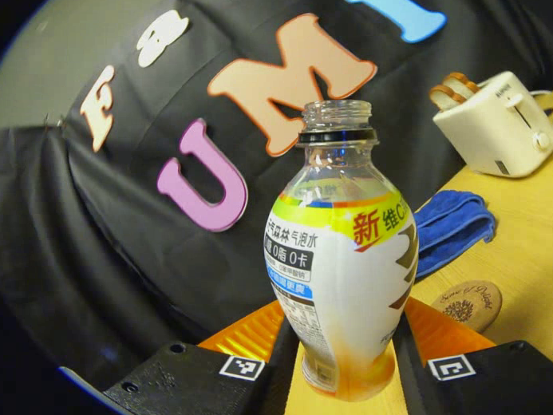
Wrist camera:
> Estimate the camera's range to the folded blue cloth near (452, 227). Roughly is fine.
28 centimetres.
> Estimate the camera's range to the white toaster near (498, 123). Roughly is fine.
21 centimetres.
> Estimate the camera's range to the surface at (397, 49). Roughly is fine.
44 centimetres.
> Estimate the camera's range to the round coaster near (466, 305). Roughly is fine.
18 centimetres.
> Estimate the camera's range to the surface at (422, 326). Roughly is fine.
8 centimetres.
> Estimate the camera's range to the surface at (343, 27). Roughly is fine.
46 centimetres.
